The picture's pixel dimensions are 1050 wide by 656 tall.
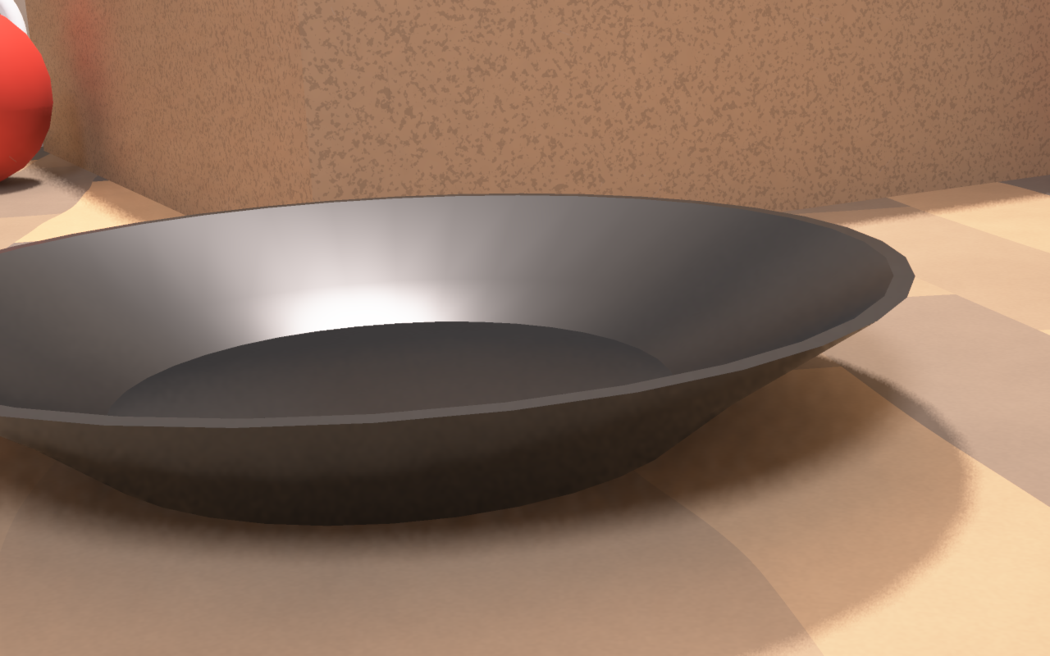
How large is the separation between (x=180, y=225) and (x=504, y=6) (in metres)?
0.114

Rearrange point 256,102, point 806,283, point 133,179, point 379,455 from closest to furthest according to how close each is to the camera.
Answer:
1. point 379,455
2. point 806,283
3. point 256,102
4. point 133,179

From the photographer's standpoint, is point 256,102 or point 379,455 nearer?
point 379,455

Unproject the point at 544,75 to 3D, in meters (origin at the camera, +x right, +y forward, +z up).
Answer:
(0.005, 0.350, 0.067)

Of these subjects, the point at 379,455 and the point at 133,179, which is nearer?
the point at 379,455

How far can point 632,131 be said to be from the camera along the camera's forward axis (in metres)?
0.367

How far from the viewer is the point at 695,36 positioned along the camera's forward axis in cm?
37.0

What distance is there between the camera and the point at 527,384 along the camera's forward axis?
0.215 metres

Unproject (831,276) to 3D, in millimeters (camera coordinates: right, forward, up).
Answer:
(49, 214, 8)

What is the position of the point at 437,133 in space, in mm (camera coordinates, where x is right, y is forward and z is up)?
(-22, 338, 50)

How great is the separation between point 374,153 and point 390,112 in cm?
1.1

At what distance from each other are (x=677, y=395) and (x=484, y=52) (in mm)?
209

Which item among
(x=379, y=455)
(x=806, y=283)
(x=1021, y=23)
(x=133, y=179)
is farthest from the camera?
(x=133, y=179)

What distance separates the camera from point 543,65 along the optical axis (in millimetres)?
349

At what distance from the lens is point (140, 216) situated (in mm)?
439

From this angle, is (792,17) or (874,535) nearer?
(874,535)

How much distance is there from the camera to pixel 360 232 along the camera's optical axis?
28.0cm

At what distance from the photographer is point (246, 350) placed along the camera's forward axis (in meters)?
0.244

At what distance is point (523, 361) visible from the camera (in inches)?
9.04

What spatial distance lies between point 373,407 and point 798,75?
22.8 cm

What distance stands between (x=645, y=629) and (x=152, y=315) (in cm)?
14.0

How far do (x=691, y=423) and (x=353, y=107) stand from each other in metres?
0.179

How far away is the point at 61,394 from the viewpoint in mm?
208
